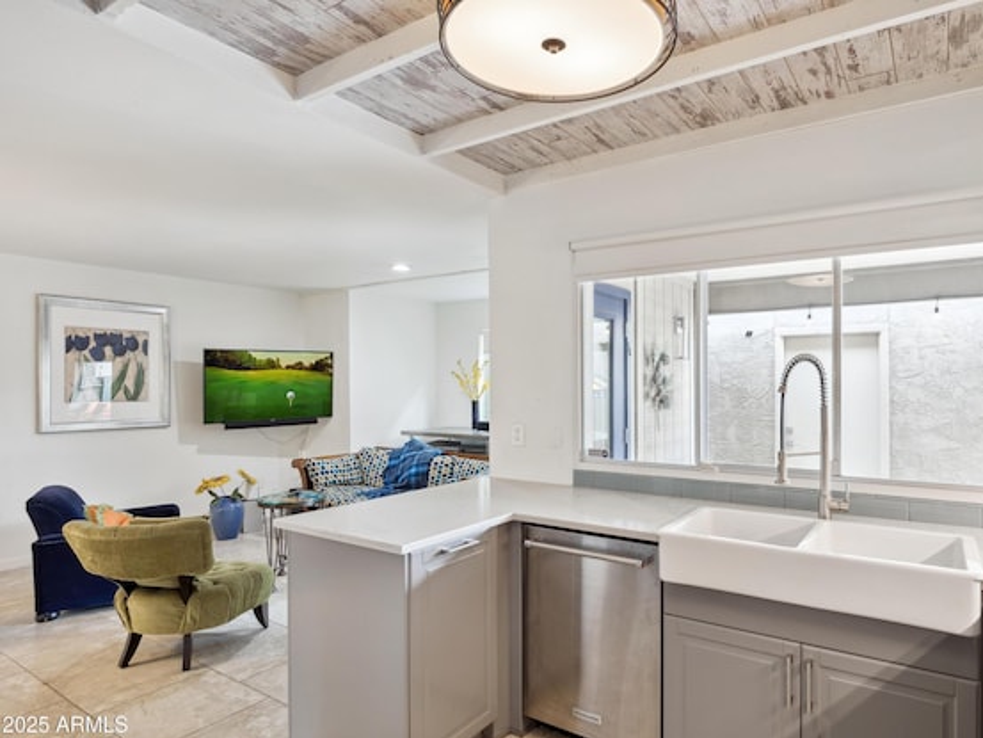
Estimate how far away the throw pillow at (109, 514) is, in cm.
281.4
